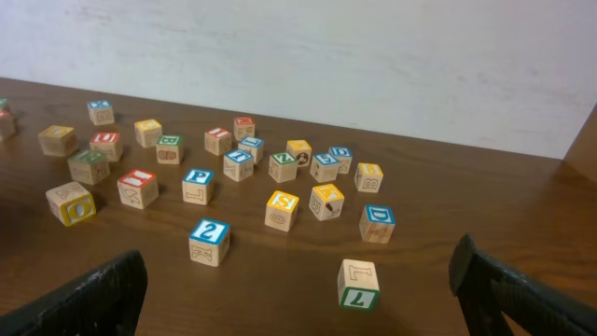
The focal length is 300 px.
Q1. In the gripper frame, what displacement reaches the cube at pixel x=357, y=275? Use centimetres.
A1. Right: 5.4 cm, down: 12.8 cm, forward: 13.2 cm

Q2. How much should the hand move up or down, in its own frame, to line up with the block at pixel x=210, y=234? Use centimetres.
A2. Down: 10.4 cm

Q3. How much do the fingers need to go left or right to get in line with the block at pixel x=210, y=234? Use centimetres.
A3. Left: 8.1 cm

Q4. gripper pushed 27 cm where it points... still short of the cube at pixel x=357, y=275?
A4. No

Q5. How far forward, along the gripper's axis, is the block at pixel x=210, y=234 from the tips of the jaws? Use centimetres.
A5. Approximately 15.9 cm

